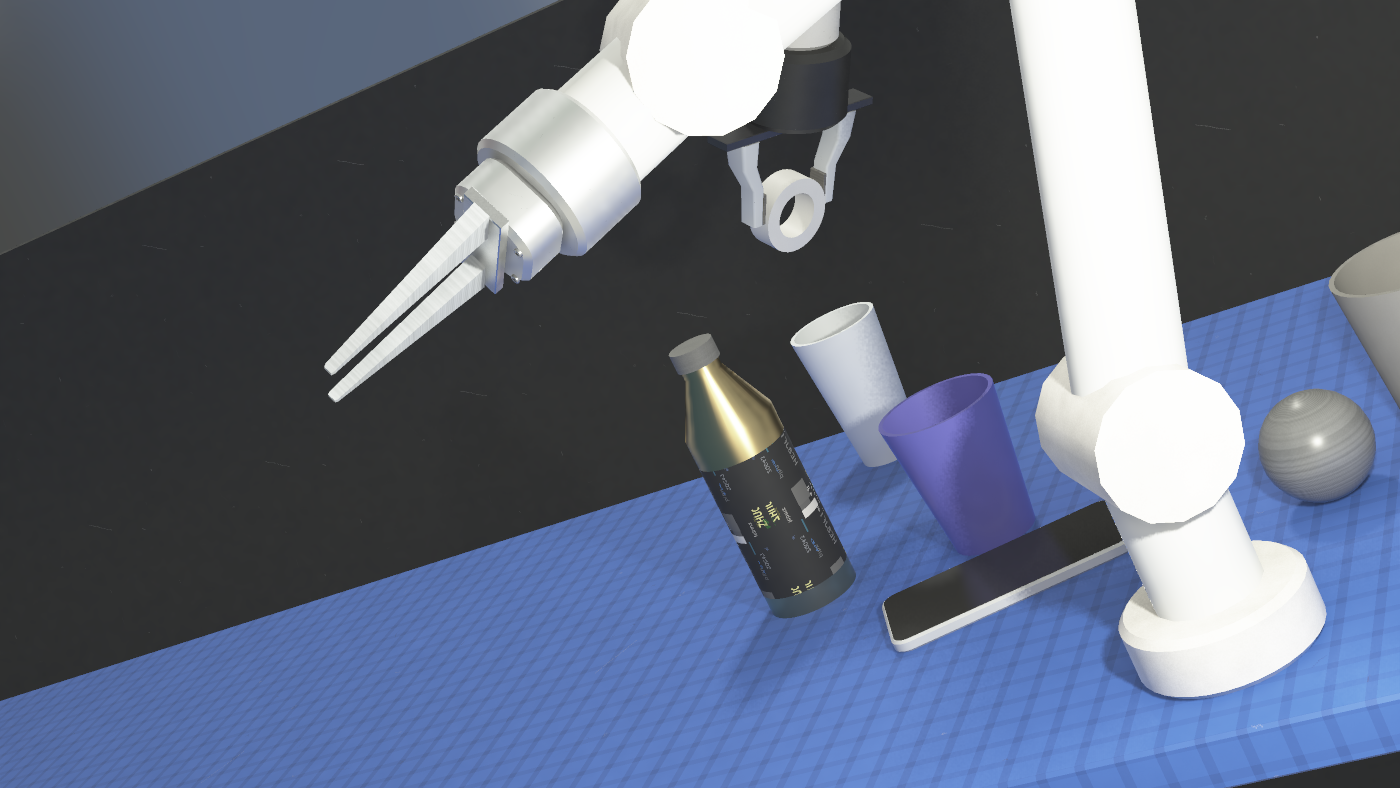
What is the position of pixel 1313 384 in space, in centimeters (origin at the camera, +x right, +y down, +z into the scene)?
(38.5, -0.6, 137.2)

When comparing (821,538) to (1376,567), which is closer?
(1376,567)

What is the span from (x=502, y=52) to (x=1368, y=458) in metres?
1.048

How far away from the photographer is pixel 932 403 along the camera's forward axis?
1.400m

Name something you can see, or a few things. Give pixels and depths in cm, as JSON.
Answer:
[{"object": "bottle", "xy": [760, 485], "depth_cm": 138.3}]

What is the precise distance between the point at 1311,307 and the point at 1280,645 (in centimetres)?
48.5

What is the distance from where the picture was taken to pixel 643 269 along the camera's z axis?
6.762ft

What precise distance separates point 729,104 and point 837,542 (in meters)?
0.453

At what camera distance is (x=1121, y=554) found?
1.271 m

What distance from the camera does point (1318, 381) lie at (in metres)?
1.372

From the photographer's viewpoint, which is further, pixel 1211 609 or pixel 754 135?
pixel 754 135

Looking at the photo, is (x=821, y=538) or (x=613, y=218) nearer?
(x=613, y=218)

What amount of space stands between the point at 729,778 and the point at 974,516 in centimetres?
23.7

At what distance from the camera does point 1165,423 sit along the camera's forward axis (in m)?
1.038

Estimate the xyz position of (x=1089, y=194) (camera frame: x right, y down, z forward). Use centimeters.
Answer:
(18.3, -9.4, 102.6)

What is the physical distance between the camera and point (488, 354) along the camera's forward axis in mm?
2158

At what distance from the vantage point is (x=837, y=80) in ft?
4.629

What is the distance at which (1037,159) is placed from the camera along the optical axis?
104.4 centimetres
